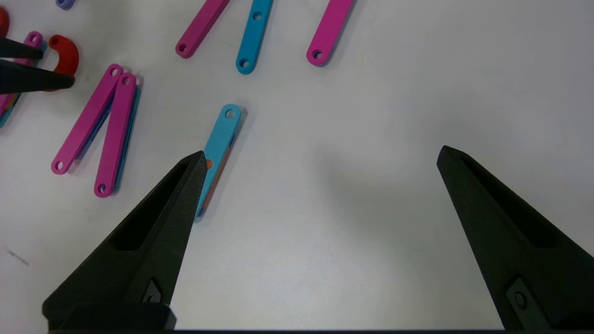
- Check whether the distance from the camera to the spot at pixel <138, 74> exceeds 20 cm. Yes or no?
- yes
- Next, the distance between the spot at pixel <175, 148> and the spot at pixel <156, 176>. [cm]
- ~3.3 cm
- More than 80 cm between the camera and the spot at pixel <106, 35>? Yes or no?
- no
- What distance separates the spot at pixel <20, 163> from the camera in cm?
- ~33.4 cm
